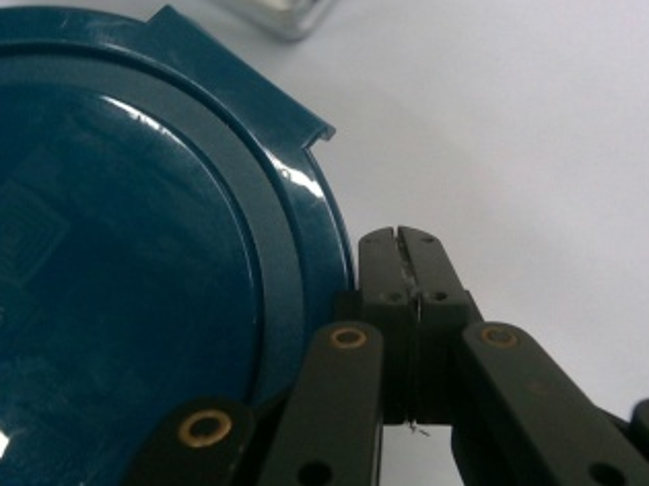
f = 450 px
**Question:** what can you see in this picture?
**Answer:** there's a round dark blue plastic lid-like thing, a black gripper, a white surface and part of a greyish object at the top edge.

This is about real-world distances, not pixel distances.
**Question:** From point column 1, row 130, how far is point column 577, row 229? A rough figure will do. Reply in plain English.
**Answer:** About 185 mm apart.

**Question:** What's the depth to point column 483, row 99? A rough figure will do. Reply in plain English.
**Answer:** Depth: 174 mm.

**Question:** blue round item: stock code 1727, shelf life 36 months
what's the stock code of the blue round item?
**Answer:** the blue round item's stock code is 1727.

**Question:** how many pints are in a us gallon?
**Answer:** 8 pints

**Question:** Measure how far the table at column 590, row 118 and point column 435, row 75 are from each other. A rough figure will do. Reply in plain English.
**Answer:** Roughly 64 mm.

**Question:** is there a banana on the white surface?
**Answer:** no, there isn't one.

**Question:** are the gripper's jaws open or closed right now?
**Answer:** the gripper's jaws are closed, with their tips together.

